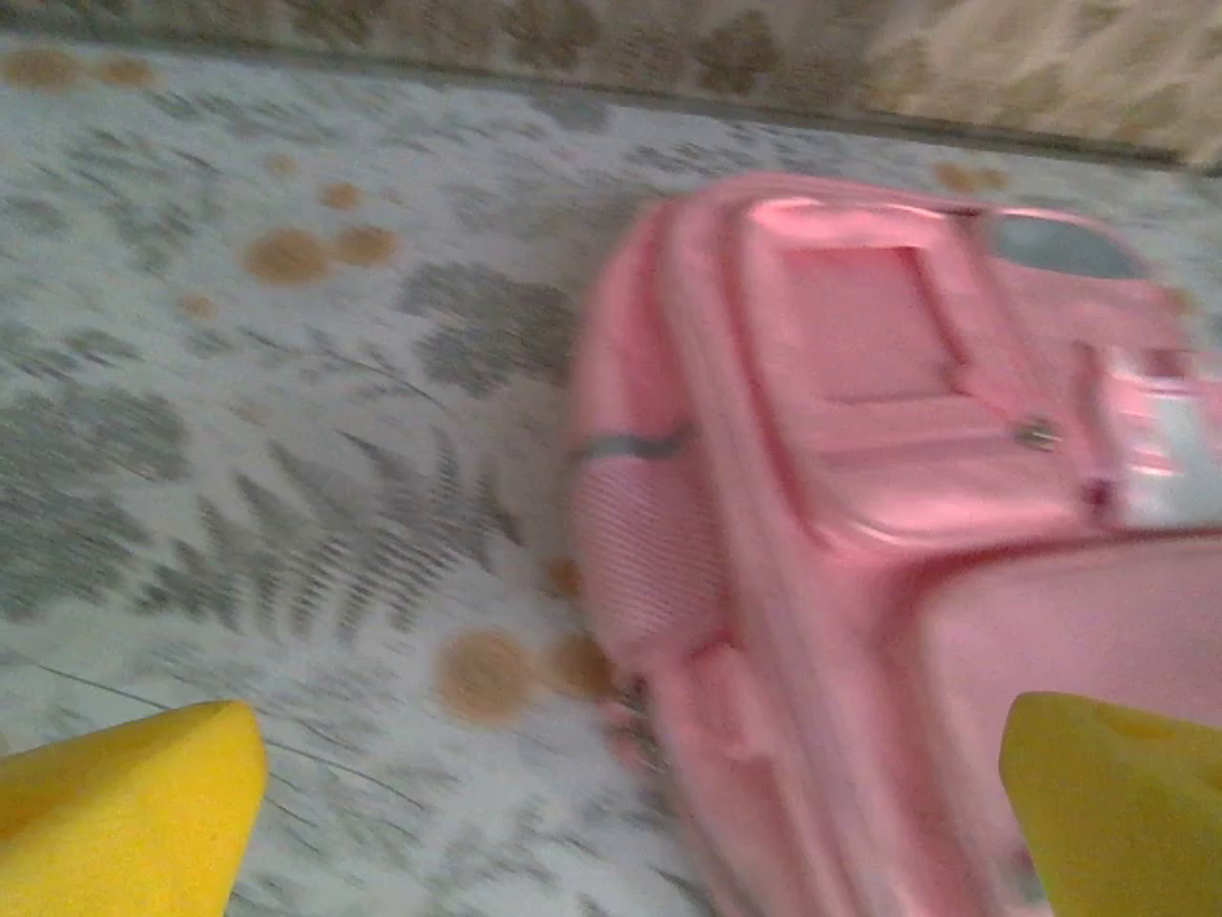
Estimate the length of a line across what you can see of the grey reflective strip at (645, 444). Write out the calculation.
Actual size ≈ 4.7 cm
Edge pixels: (571, 456), (688, 438)
Size in pixels = √((688 - 571)² + (456 - 438)²) = 118 px
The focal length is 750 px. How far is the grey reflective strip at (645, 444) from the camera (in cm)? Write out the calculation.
Distance from the camera = focal length × actual size / size in pixels = 750 × 4.7 / 118 = 29.9 cm
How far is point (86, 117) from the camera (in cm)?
39.5
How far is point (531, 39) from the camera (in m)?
0.510
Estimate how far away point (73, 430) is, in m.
0.313
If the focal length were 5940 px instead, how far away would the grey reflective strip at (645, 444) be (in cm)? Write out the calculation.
Distance from the camera = focal length × actual size / size in pixels = 5940 × 4.7 / 118 = 236.6 cm
